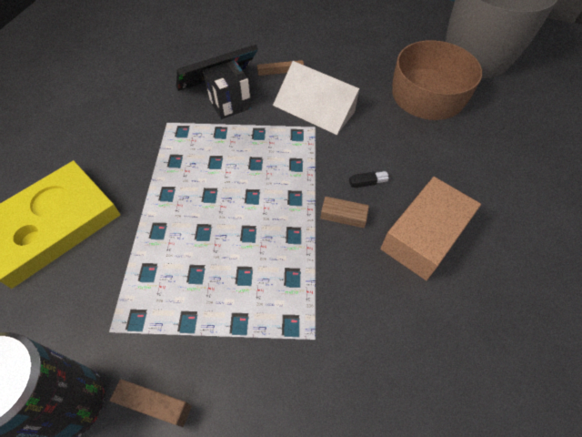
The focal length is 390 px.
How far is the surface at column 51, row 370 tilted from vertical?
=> 0 degrees
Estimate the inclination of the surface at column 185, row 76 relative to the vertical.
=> 36 degrees
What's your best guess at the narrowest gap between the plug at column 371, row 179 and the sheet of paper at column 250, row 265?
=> 44 millimetres
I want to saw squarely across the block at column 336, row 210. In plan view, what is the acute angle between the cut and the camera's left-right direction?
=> 77 degrees
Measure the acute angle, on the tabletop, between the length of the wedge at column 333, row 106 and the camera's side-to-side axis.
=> 33 degrees
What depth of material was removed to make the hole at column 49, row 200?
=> 5 millimetres
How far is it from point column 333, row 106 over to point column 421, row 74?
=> 172 millimetres
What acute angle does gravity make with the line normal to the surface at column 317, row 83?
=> 38 degrees
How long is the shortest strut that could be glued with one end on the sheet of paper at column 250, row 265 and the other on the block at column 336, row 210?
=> 7 millimetres
